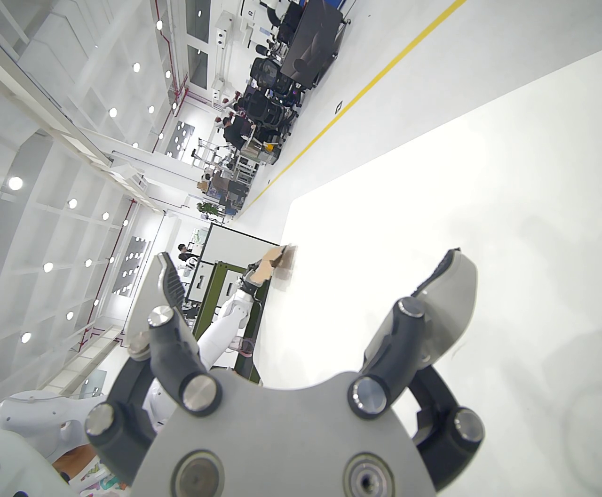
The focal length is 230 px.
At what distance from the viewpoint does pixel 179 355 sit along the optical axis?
6.8 centimetres

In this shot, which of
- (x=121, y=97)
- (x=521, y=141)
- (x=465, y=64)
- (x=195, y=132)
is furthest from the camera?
(x=195, y=132)

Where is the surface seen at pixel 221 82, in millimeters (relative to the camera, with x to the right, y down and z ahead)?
(-2036, -4311, 5984)

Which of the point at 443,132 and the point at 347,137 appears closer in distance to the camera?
the point at 443,132

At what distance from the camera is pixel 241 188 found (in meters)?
5.62

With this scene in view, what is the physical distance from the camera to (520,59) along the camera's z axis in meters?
0.78

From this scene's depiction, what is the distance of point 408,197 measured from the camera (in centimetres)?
33.9

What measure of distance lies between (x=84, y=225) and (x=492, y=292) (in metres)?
7.31

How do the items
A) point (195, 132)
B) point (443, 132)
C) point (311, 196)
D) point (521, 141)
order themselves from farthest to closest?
point (195, 132) → point (311, 196) → point (443, 132) → point (521, 141)

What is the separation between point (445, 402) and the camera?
7.0cm

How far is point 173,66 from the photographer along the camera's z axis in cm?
593.4

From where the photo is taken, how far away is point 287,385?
1.658 ft

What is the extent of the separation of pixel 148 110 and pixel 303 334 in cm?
772.4

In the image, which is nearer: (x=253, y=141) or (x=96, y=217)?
(x=253, y=141)

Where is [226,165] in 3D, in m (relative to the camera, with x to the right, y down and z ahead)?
(-1.731, -1.826, 5.633)

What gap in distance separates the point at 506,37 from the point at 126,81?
22.136 feet

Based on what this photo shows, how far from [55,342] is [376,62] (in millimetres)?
8028

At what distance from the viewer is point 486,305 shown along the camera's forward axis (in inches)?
8.09

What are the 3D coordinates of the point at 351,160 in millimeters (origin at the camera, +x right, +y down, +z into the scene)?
(478, -651, 1865)

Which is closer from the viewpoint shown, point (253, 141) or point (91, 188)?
point (253, 141)

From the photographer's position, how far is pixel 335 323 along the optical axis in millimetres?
420

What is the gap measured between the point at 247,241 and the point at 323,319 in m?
1.27

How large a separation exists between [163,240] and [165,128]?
10.786 ft
